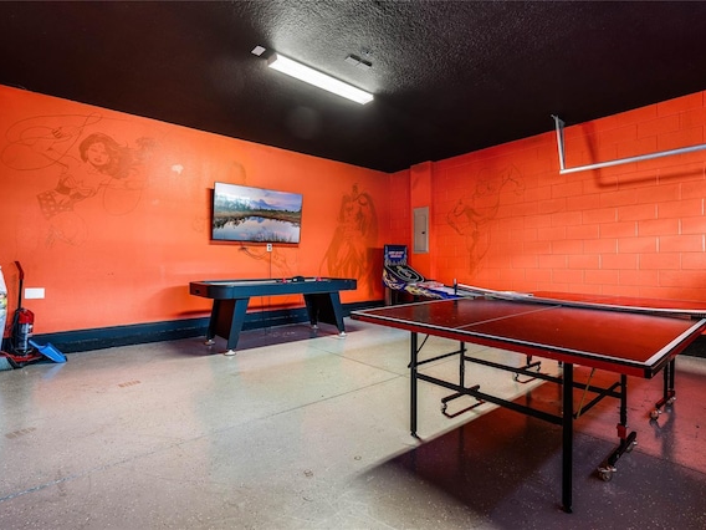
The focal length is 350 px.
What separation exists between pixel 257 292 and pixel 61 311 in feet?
7.34

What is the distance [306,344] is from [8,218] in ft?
11.5

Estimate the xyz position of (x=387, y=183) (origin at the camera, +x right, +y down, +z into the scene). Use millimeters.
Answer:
(732, -1718, 7351)

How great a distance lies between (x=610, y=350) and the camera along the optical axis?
124 centimetres

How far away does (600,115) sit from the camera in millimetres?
4334

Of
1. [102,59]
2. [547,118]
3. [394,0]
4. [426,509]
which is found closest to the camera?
[426,509]

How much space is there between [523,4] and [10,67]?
462cm

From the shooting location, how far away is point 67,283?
416cm

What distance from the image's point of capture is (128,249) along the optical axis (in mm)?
4539

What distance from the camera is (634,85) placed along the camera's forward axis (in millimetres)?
3599

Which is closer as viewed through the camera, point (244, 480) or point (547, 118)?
point (244, 480)

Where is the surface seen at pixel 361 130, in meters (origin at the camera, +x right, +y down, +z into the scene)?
(0.12, -1.93, 4.99)

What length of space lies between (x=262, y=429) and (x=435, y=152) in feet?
16.9

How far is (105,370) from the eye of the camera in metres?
3.53

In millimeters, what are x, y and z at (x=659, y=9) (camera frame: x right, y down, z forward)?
(2263, -1885, 2503)

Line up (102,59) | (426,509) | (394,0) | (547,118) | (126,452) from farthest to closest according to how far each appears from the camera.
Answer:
(547,118)
(102,59)
(394,0)
(126,452)
(426,509)

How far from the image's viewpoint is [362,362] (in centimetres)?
366

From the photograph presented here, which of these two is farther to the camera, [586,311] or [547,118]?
[547,118]

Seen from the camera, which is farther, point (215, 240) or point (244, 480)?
point (215, 240)

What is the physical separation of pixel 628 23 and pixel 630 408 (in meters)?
2.94

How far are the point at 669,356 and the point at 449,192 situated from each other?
533cm

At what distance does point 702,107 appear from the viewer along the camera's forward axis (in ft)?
12.2

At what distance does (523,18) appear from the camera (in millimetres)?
2635
